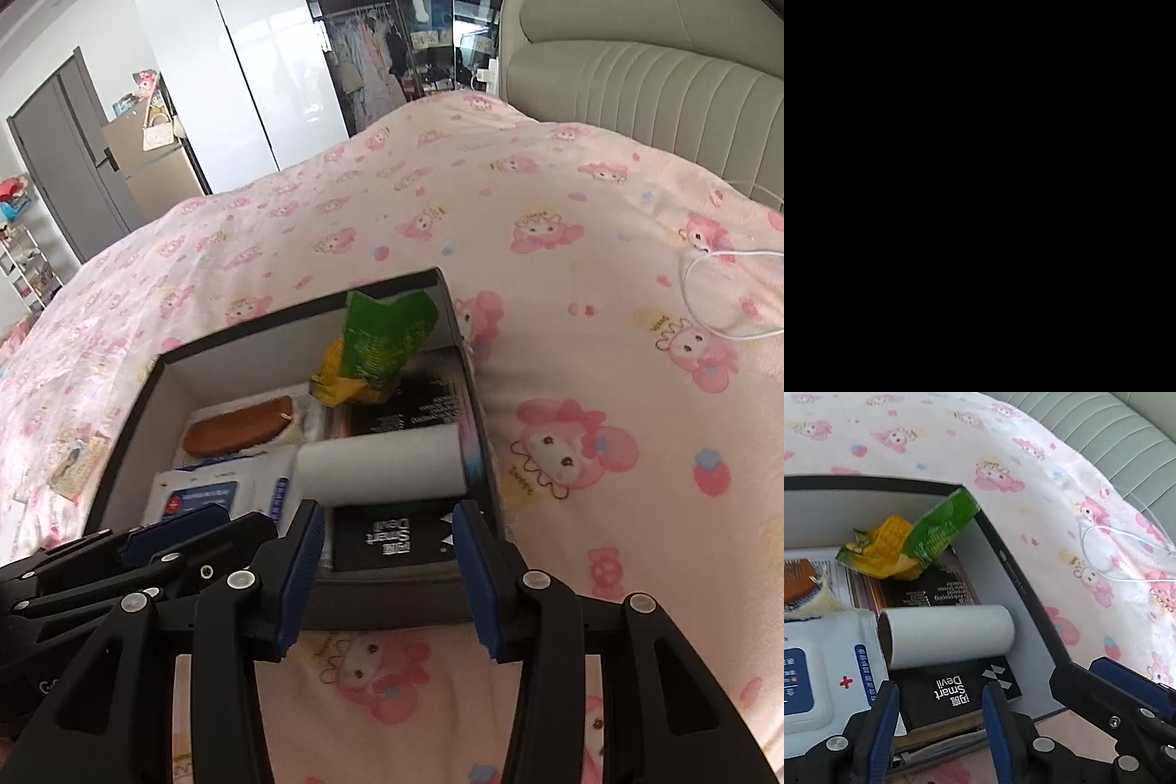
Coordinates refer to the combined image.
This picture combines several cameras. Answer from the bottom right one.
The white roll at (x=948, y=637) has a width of 4.2 centimetres.
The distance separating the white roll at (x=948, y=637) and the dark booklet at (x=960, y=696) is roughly 5.0 centimetres.
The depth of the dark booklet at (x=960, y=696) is 21.8 centimetres.
